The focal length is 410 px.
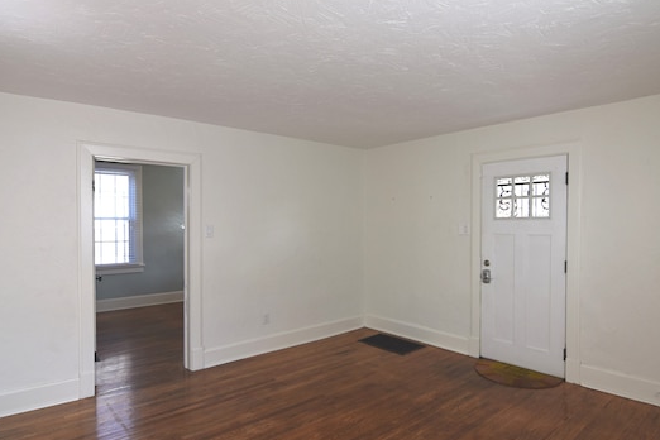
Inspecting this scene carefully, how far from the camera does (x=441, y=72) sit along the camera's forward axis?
2666 mm

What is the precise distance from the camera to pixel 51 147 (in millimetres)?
3320

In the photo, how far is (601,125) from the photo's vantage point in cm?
345

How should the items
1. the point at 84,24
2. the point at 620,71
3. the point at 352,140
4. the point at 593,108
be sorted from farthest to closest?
the point at 352,140 → the point at 593,108 → the point at 620,71 → the point at 84,24

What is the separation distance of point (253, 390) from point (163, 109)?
255cm

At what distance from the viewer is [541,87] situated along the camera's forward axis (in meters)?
2.98

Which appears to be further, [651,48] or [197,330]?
[197,330]

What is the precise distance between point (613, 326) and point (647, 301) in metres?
0.34

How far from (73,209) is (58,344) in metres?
1.10

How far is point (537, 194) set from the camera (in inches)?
152

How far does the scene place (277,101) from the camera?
3331mm

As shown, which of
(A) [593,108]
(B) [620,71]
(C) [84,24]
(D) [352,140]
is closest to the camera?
(C) [84,24]

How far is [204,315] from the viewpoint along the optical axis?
4.11 meters

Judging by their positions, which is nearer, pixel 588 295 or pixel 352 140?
pixel 588 295

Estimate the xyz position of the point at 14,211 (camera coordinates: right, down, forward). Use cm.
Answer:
(-240, -6, 317)

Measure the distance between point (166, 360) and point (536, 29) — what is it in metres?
4.33

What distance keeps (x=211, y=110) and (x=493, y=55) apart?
233 centimetres

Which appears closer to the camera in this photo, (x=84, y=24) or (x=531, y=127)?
(x=84, y=24)

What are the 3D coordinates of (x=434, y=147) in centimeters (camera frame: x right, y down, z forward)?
(121, -83, 473)

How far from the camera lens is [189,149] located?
4032 millimetres

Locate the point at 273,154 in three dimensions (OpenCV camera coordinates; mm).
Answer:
(-631, -731, 4669)

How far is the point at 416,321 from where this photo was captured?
4.93 metres

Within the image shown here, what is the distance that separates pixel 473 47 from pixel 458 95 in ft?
2.95
